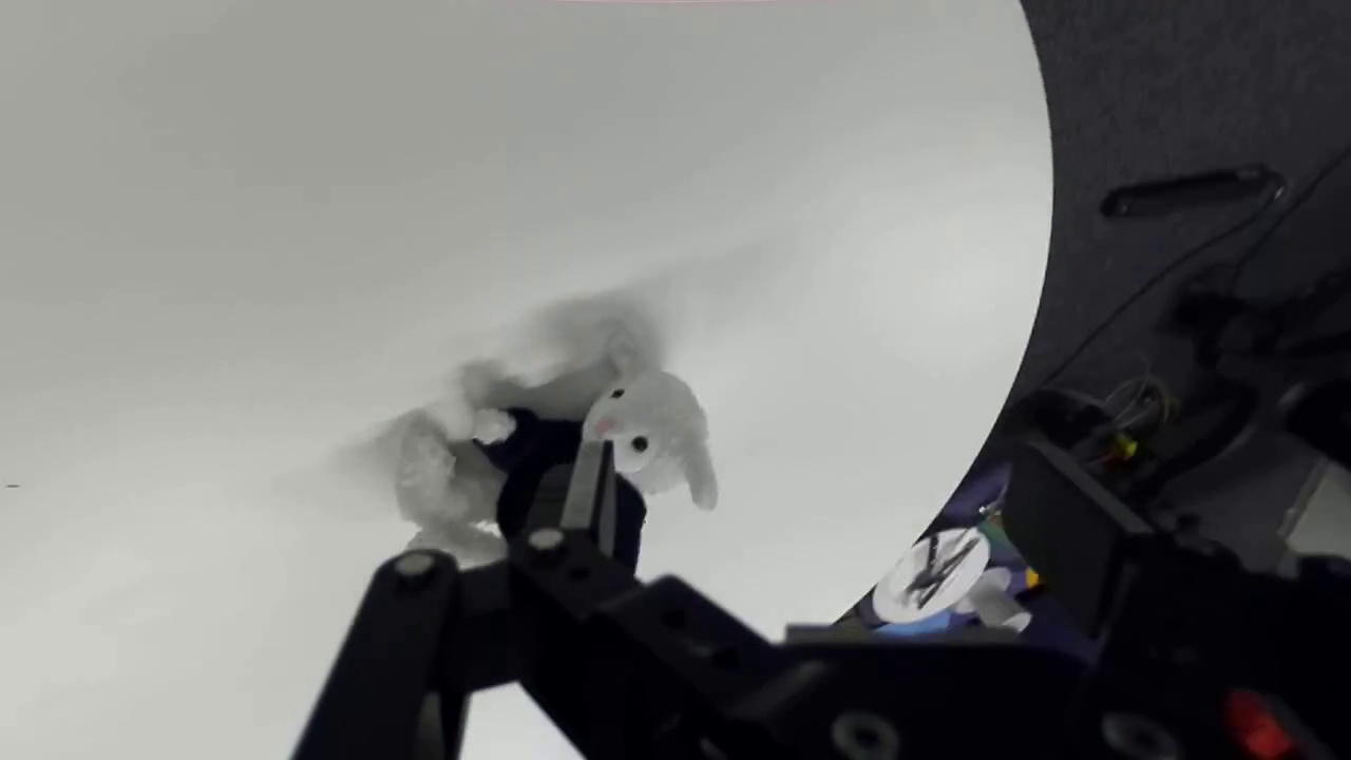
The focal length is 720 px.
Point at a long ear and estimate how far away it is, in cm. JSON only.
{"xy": [697, 462], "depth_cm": 59.6}
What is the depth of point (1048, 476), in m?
0.145
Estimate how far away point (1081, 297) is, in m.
1.814
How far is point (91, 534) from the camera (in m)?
0.590
